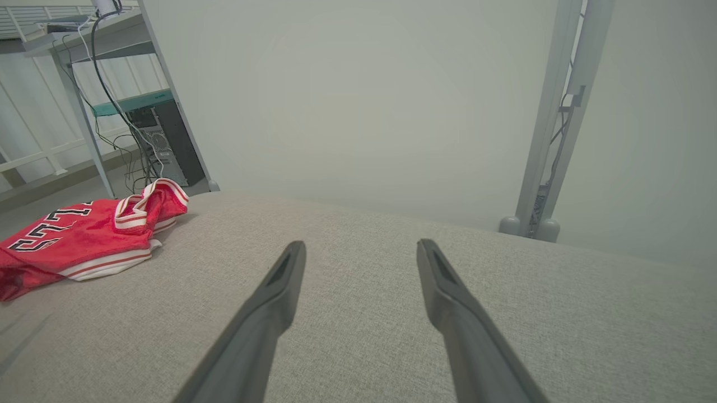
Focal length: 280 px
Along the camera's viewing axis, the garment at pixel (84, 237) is 35.7 cm out.
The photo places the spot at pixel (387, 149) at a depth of 65.1 cm.
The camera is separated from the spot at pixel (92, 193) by 169.1 cm.
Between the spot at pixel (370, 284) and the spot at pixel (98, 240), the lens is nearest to the spot at pixel (370, 284).
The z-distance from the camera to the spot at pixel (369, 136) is 65.3 cm.
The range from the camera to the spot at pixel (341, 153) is 70.9 cm.
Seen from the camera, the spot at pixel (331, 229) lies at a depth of 39.4 cm.
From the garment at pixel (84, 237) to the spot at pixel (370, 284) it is 38.6 cm.
